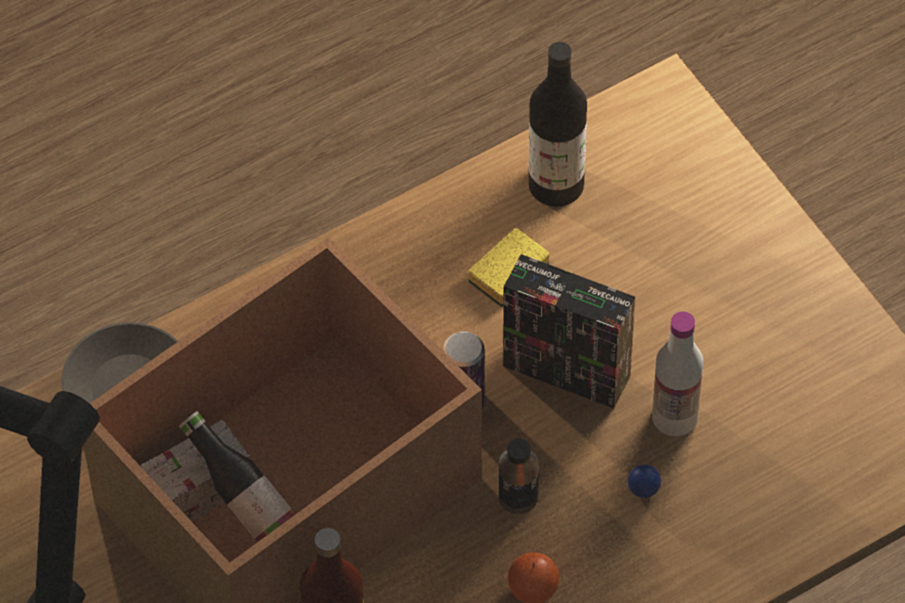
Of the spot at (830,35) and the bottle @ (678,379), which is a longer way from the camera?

spot at (830,35)

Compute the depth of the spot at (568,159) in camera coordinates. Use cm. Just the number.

479

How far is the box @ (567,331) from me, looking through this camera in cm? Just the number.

460

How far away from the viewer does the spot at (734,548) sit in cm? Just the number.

459

